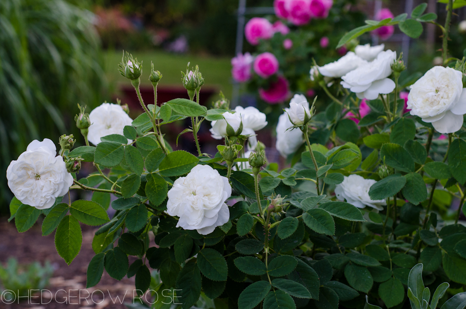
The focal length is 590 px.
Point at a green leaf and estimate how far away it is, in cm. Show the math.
Pixel: (68, 238)
Endpoints: (68, 264), (69, 215)
Size in pixels = sqrt((69 - 68)**2 + (264 - 215)**2) = 49 px
Actual size ~ 5.0 cm
Depth = focal length * actual size / size in pixels = 590 * 5.0 / 49 = 60.2 cm
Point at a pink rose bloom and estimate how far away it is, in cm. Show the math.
Pixel: (275, 91)
Endpoints: (262, 99), (287, 83)
Size in pixels = sqrt((287 - 262)**2 + (99 - 83)**2) = 30 px
Actual size ~ 7.5 cm
Depth = focal length * actual size / size in pixels = 590 * 7.5 / 30 = 147.5 cm
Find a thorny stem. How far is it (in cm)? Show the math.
Pixel: (312, 157)
Endpoints: (304, 125), (319, 194)
Size in pixels = sqrt((319 - 304)**2 + (194 - 125)**2) = 71 px
Actual size ~ 7.4 cm
Depth = focal length * actual size / size in pixels = 590 * 7.4 / 71 = 61.5 cm
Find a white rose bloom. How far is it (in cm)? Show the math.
Pixel: (39, 175)
Endpoints: (35, 207), (44, 138)
Size in pixels = sqrt((44 - 35)**2 + (207 - 138)**2) = 70 px
Actual size ~ 6.8 cm
Depth = focal length * actual size / size in pixels = 590 * 6.8 / 70 = 57.3 cm
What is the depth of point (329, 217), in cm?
59.2
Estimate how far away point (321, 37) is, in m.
1.493
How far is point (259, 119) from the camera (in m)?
0.670
